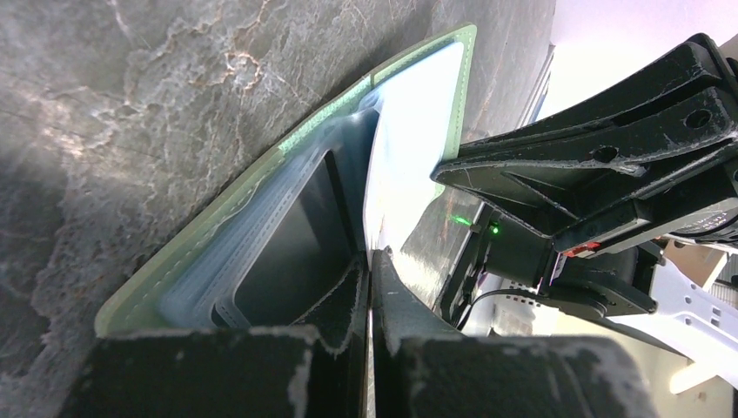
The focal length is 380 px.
distance camera to the spot at pixel (299, 156): 110 mm.
the spot at pixel (619, 298) depth (from camera): 312 mm.
the spot at pixel (392, 246) distance from viewpoint: 189 mm.
the spot at pixel (436, 275) observed depth: 302 mm.
